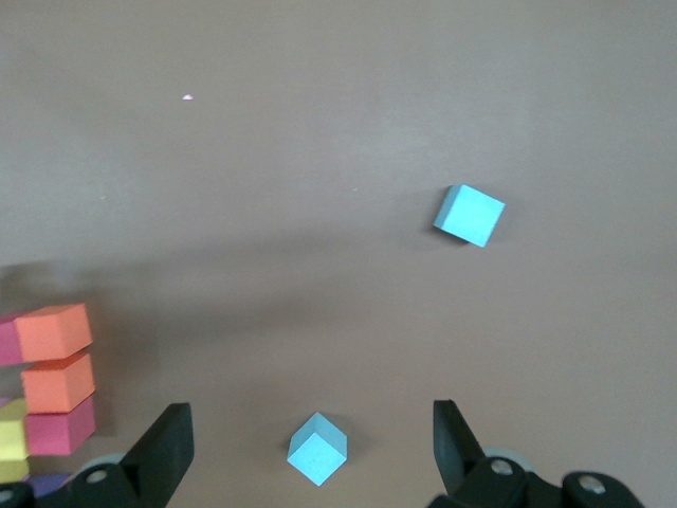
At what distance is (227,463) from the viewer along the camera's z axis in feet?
2.091

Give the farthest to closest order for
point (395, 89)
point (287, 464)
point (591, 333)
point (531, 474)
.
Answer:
point (287, 464) > point (591, 333) > point (395, 89) > point (531, 474)

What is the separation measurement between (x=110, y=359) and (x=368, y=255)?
0.421 m

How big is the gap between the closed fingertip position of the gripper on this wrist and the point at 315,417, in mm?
481

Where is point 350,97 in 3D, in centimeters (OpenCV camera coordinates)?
(1.3, -21.0, 54.5)

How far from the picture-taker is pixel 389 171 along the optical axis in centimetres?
55.9

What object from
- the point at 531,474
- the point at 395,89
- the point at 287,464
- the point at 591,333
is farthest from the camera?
the point at 287,464

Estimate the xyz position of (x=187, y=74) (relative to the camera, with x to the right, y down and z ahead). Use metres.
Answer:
(-0.206, -0.243, 0.547)

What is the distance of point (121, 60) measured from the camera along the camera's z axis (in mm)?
547

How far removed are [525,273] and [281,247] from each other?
0.345m

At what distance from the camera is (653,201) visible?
1.810 ft

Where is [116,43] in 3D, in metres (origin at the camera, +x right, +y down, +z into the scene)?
(-0.300, -0.284, 0.543)

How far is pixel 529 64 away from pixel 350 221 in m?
0.312

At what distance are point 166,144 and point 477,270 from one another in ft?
1.533

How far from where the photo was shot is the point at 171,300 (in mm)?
599

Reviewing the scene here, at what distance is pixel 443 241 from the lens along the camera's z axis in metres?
0.572

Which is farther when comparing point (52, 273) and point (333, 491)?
point (333, 491)

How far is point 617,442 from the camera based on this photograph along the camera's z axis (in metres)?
0.611

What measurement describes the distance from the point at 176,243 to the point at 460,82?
45.0 cm

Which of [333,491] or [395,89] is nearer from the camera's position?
[395,89]

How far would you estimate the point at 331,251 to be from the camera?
1.902ft

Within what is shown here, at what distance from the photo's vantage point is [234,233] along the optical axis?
1.902 feet

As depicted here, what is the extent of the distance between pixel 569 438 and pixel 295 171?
567 millimetres

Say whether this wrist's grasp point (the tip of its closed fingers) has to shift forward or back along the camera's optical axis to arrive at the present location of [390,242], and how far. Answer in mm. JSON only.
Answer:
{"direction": "forward", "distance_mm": 411}

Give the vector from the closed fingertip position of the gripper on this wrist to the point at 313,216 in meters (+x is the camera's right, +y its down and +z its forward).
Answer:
(-0.028, -0.114, 0.409)

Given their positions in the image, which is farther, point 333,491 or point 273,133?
point 333,491

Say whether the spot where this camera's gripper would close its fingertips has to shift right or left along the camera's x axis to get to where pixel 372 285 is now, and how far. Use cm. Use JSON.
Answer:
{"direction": "right", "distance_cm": 5.6}
